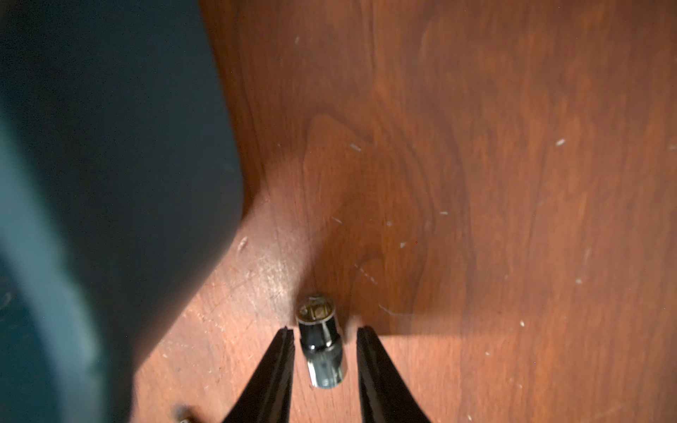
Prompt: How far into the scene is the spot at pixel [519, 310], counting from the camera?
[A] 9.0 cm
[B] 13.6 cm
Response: A

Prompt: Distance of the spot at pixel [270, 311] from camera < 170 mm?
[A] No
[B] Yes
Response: B

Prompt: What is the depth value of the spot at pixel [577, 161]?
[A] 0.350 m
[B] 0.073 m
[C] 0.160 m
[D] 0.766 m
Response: B

